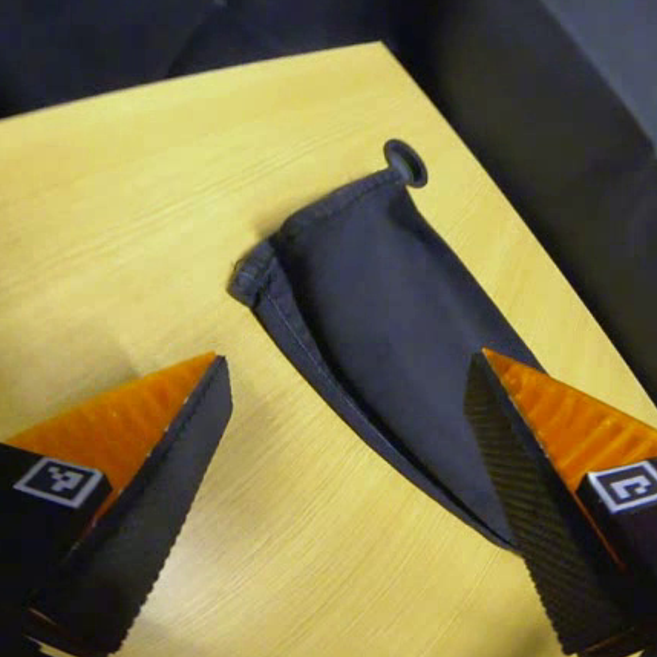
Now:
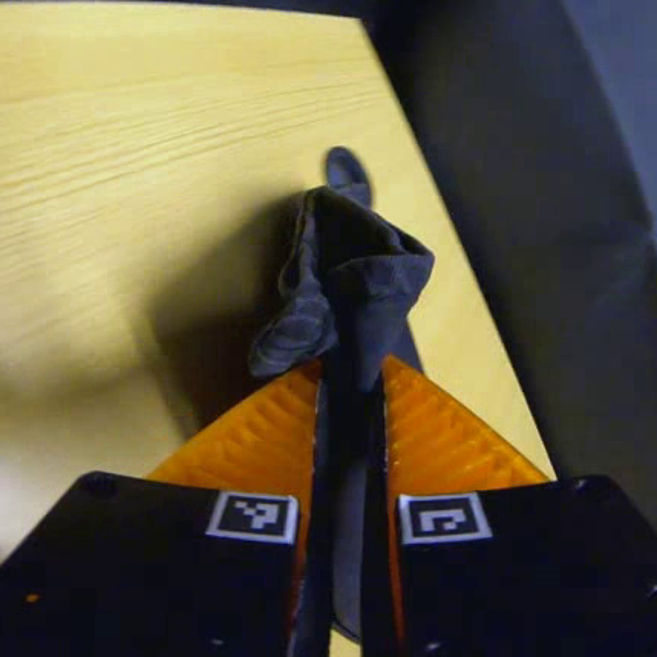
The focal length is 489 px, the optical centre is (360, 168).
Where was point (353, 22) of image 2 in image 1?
[377, 45]
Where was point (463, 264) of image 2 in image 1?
[513, 215]
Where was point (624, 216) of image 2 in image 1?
[631, 147]
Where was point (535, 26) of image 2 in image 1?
[517, 15]
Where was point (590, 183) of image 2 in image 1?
[596, 126]
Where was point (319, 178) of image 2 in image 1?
[387, 161]
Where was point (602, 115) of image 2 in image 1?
[589, 71]
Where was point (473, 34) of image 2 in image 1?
[473, 32]
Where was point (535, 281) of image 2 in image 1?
[578, 216]
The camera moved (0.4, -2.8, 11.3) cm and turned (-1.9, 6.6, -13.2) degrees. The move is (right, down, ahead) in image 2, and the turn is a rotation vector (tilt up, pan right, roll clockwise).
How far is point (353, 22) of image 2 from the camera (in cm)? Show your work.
Same point in image 1: (377, 45)
Lens distortion: too large to triangulate
Depth ≈ 44.8 cm
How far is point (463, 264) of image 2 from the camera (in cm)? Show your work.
Same point in image 1: (513, 215)
Lens distortion: too large to triangulate
Depth ≈ 44.4 cm
